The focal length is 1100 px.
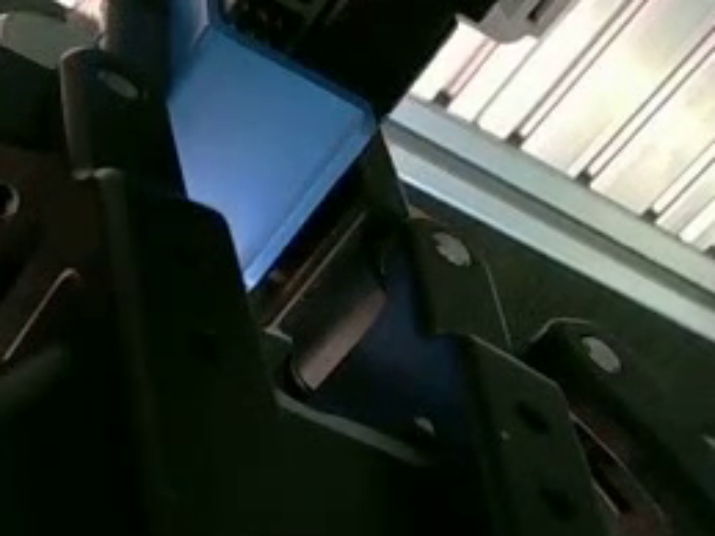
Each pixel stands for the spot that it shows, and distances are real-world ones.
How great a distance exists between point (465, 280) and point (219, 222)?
0.04 metres

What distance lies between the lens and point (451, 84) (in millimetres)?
466

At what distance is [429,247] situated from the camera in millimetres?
128

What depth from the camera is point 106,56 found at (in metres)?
0.11

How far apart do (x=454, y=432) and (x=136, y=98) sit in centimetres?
4.5

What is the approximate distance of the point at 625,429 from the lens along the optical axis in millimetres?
120

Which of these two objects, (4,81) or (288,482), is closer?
(288,482)

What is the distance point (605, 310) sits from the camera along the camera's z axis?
165.3cm

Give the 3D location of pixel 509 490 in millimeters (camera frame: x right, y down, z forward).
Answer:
(11, 17, 91)

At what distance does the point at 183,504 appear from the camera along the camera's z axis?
71mm

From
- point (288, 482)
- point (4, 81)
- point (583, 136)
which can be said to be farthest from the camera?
point (583, 136)

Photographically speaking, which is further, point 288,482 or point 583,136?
point 583,136

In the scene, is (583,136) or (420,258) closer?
(420,258)

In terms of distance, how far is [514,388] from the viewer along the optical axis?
10.4 centimetres

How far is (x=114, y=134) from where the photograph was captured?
0.334ft

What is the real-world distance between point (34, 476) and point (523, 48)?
41.0 centimetres

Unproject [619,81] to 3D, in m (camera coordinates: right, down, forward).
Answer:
(0.107, -0.079, 0.477)

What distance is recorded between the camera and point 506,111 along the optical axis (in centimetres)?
47.7

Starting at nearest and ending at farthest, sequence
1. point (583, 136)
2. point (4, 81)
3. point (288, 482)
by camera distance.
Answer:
point (288, 482)
point (4, 81)
point (583, 136)

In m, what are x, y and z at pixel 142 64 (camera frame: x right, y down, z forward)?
(-0.025, -0.023, 0.124)

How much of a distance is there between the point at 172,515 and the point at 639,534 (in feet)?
0.20

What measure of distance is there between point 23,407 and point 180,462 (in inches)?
0.49

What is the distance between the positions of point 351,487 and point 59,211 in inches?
1.39
